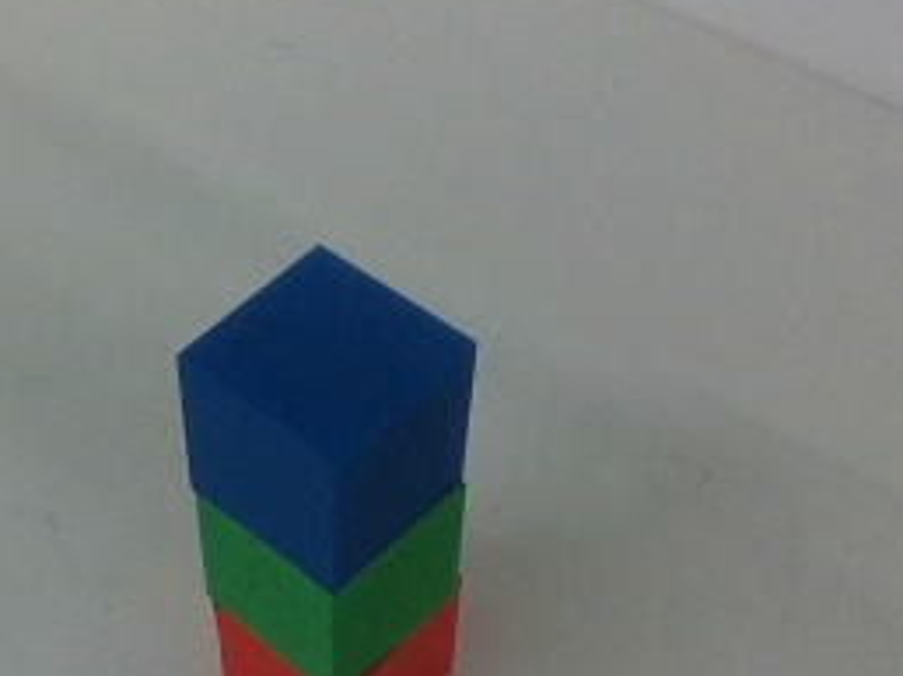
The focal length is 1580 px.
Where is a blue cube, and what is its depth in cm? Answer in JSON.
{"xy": [327, 376], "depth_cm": 35.3}
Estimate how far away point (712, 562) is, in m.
0.506
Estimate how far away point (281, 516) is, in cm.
37.0
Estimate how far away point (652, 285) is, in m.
0.585
